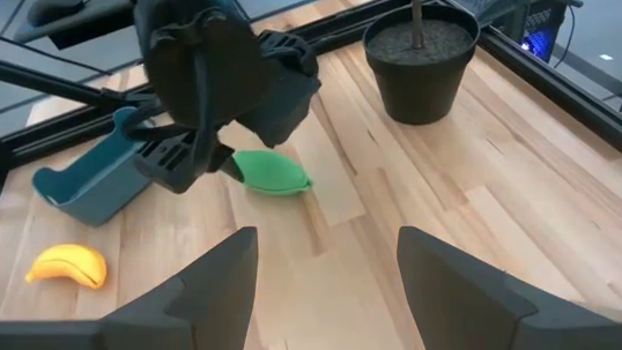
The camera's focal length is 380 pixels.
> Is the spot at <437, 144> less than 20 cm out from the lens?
No
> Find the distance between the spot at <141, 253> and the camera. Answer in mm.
411
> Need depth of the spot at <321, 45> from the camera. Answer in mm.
589
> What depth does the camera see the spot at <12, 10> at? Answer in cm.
302.6
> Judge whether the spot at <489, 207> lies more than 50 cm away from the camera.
No
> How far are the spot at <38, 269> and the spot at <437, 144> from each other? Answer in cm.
46.0
